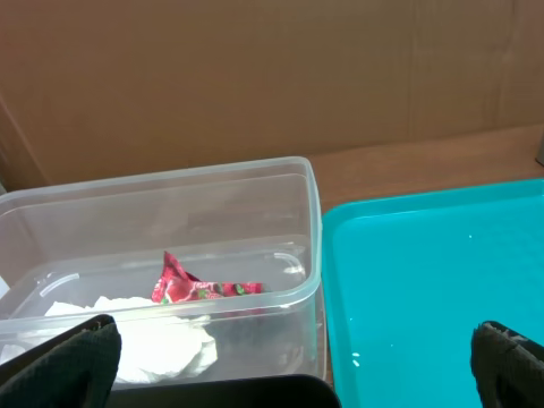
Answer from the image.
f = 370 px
The real-world distance between point 508,91 and point 520,338 is approximately 61.0 cm.
Compared with point 520,338, point 508,91 is farther from the lens by 47.7 cm.
Point 511,73 is at a depth of 53.9 cm.
The range from the camera to point 283,39 is 53.3 cm.
The z-distance from the camera to point 31,44 is 56.8 cm.
The distance from the camera to point 261,74 is 56.0 cm.
